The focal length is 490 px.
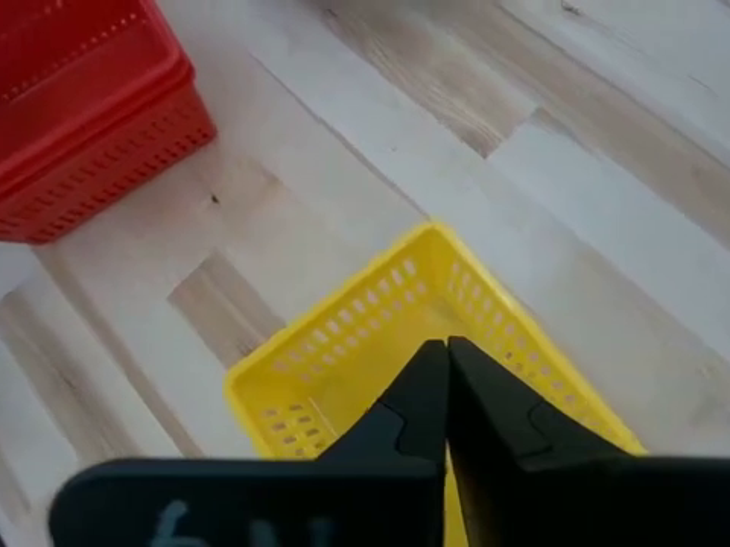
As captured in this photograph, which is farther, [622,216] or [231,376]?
[622,216]

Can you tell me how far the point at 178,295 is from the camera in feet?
0.937

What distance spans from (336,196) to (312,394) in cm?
10.8

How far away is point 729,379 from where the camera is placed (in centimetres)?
21.5

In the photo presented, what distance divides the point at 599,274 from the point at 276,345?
0.158m

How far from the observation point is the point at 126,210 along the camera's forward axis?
0.308m

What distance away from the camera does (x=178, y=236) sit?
29.6 centimetres

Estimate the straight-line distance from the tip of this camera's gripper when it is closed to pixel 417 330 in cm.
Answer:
14.1

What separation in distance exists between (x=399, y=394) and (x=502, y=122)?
23.0 centimetres

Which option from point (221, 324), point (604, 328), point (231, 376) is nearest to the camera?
point (231, 376)

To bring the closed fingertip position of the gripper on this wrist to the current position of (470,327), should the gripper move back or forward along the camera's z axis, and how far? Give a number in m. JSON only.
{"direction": "forward", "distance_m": 0.135}

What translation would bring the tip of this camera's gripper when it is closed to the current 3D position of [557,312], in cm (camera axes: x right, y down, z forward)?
(7.7, 0.0, 13.1)

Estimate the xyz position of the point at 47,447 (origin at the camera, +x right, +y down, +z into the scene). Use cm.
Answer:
(-17.2, 9.4, 27.8)

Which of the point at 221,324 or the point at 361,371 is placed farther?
the point at 221,324

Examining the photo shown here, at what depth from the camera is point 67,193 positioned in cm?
27.6

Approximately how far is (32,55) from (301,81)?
16.6 centimetres

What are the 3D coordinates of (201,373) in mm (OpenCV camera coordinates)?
(-87, 53, 271)

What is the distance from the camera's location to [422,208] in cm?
26.8

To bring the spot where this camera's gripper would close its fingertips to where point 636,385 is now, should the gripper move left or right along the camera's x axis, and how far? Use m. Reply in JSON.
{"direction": "right", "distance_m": 0.109}

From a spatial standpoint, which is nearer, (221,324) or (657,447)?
(657,447)

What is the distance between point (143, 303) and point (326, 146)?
13.7 centimetres

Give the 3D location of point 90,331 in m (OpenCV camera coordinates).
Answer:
(-0.156, 0.033, 0.292)

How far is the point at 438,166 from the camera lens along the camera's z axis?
0.895ft

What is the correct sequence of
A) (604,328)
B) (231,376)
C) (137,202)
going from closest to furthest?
1. (231,376)
2. (604,328)
3. (137,202)

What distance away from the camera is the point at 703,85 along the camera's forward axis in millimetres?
253

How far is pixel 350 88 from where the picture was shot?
0.978 ft

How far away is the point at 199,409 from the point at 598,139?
0.254 metres
